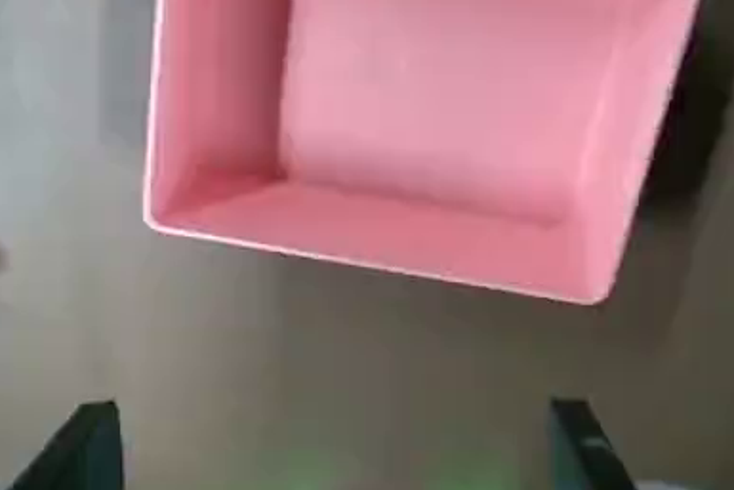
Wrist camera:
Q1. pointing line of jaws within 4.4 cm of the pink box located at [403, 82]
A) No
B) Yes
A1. A)

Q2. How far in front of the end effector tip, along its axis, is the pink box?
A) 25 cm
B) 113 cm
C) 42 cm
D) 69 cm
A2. C)

